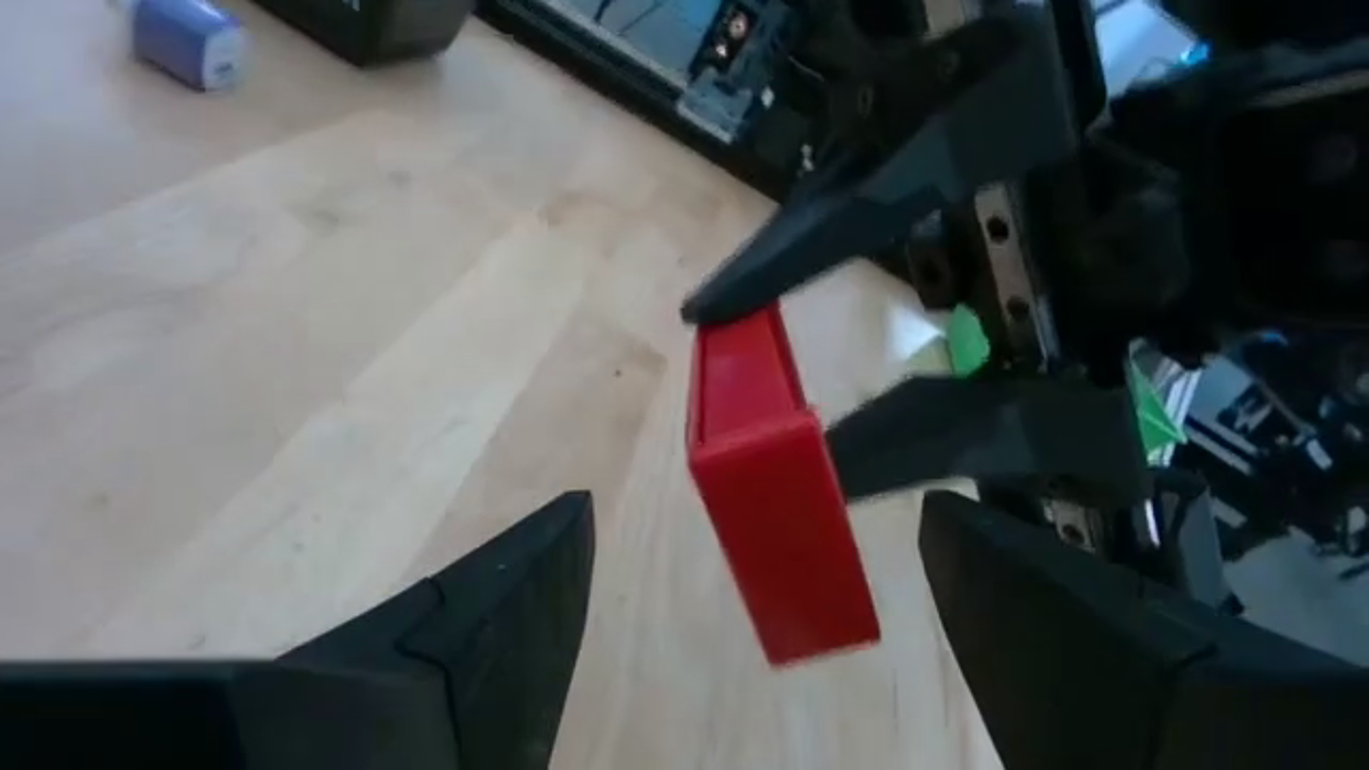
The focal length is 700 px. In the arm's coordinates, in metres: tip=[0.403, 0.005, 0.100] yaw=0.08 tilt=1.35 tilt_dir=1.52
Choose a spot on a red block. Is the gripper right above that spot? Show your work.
Red block: at (762, 469)
Spot straight below the gripper: below the image
Gap right in the image ≈ -0.017 m
Gap up in the image ≈ -0.025 m, ignoring height (the point only appears above the landing spot because of the viewpoint)
Image right, in the arm's axes = (cos(yaw), sin(yaw)) = (cos(0.08), sin(0.08)) = (0.997, 0.080)
Image up, in the arm's axes = (-sin(yaw), cos(yaw)) = (-0.080, 0.997)
Move = gap right × image right + gap up × image up = -0.017 × (0.997, 0.080) + (-0.025) × (-0.080, 0.997) = (-0.015, -0.026) m
Target = tip + move = (0.403, 0.005) + (-0.015, -0.026) = (0.388, -0.021) m
Distance to move = √((-0.015)² + (-0.026)²) = 0.030 m
Lined up (within 0.02 m)? 0.030 ≥ 0.02, so no
